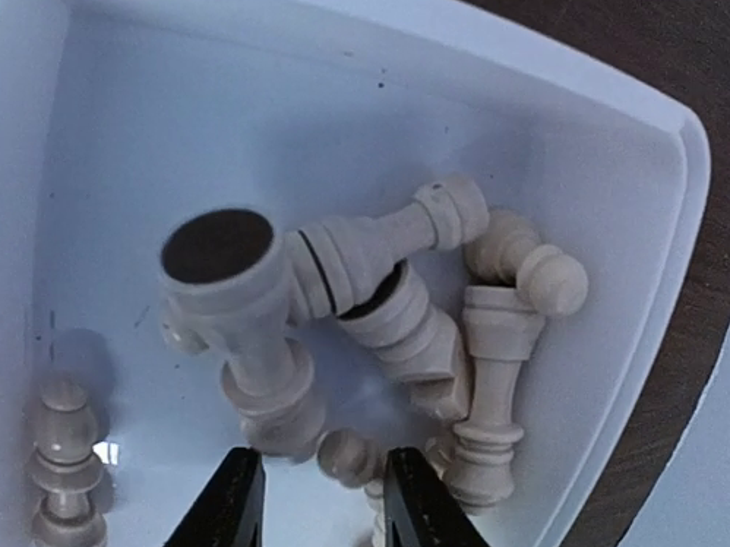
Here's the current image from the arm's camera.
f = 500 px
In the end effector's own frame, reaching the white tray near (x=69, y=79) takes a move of 4.2 centimeters to the left, 7.7 centimeters up and 1.3 centimeters forward.
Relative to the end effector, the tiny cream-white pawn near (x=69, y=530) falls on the left.
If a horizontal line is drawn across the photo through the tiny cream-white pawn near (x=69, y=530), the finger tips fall above it.
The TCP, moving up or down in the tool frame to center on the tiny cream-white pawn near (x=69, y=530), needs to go 0.3 centimeters down.
